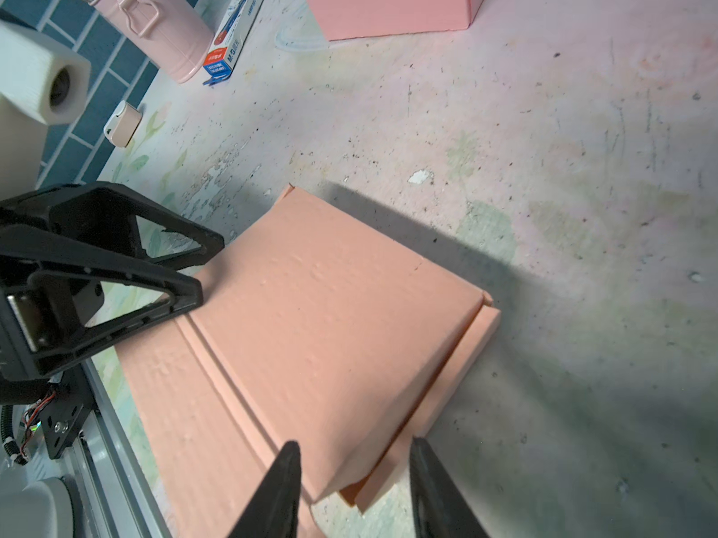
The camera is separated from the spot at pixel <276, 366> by 0.13 m.
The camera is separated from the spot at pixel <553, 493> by 0.13 m.
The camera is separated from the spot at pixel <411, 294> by 0.14 m.
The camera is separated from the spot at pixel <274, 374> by 0.13 m.
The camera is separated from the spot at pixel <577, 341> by 0.15 m.
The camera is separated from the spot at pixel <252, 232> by 0.19 m.
